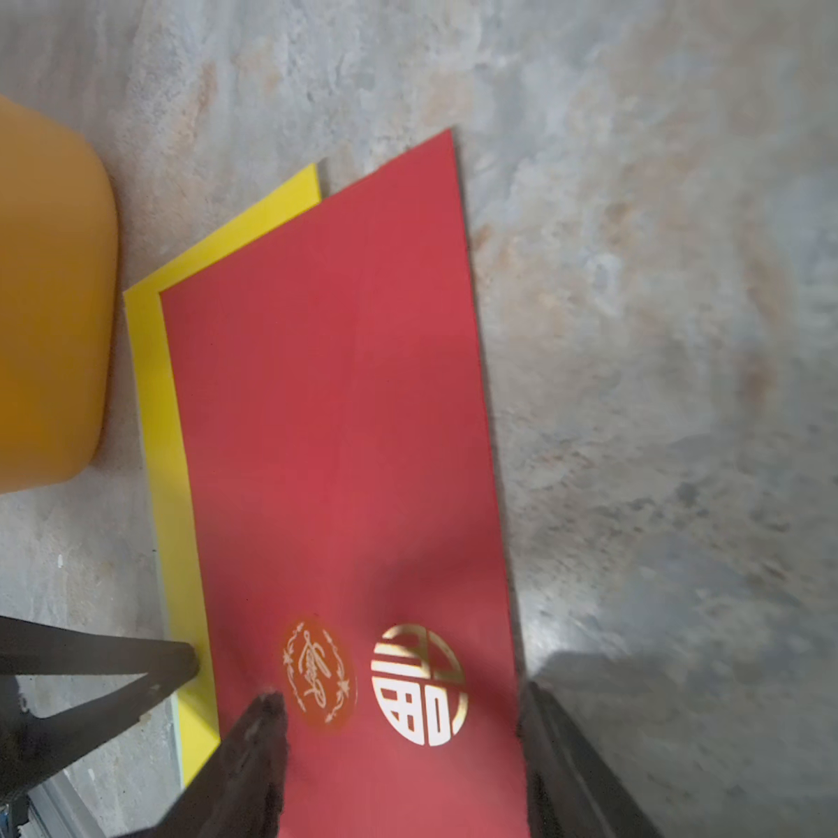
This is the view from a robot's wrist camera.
| the red envelope up/down offset (gripper frame) (mm; count down as positive) | -55 |
| forward distance from the gripper tips along the tool axis to the red envelope (mm) | 61 |
| the red envelope L/R of the gripper | left |
